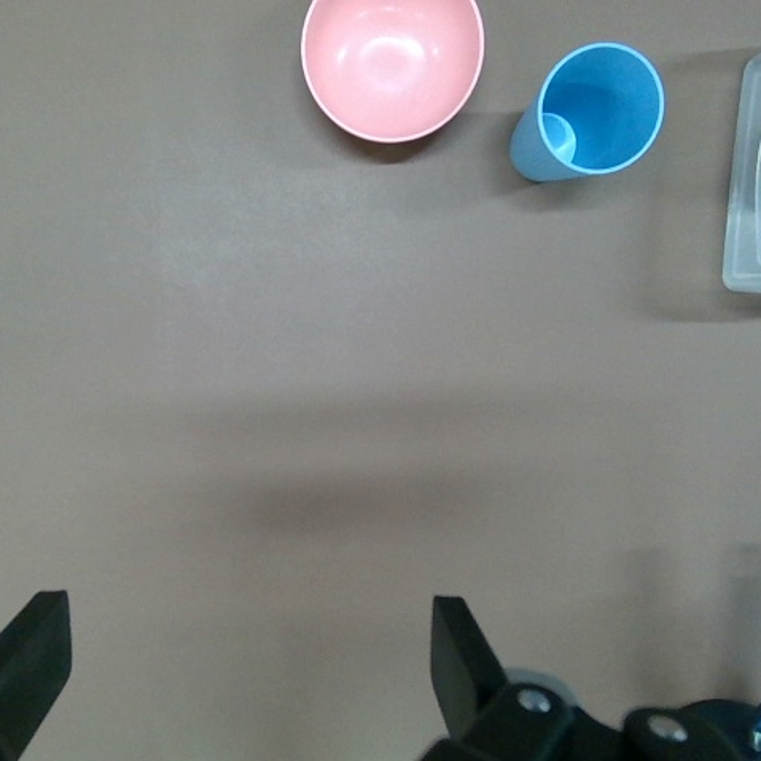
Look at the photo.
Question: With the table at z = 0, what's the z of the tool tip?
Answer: 386mm

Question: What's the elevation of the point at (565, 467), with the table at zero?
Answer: 0mm

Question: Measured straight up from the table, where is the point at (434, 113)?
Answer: 33mm

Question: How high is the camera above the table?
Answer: 539mm

